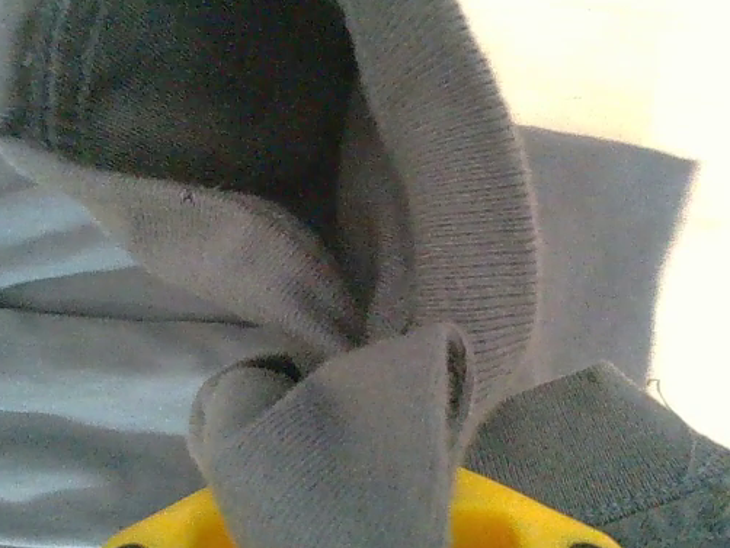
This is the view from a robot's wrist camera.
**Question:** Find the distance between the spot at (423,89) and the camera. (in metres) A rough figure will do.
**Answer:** Approx. 0.10 meters.

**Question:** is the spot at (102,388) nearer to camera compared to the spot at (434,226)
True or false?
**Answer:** False.

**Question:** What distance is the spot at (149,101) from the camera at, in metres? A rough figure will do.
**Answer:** Approx. 0.18 meters.

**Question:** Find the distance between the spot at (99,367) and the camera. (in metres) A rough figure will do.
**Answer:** Approx. 0.20 meters.

